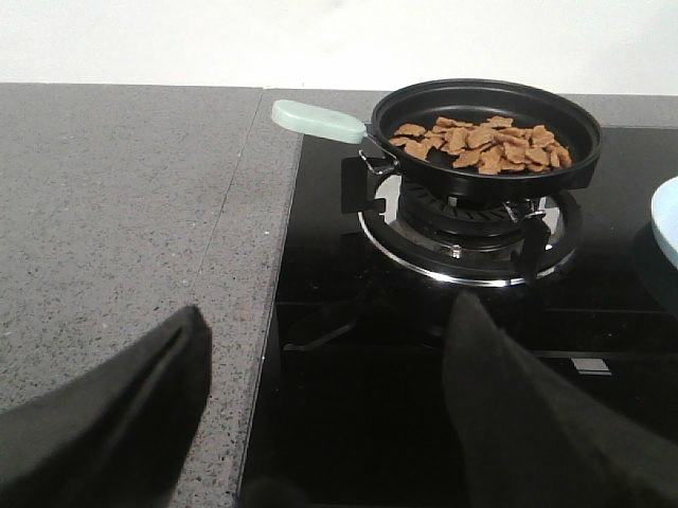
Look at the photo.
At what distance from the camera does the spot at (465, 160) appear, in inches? roughly 14.9 in
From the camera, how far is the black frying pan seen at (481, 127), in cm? roughly 40.1 cm
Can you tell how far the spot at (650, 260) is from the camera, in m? roughly 0.397 m
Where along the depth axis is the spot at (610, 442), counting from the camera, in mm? roughly 70 mm
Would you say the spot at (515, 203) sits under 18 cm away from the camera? nope
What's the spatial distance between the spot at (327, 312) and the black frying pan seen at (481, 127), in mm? roughly 186 mm
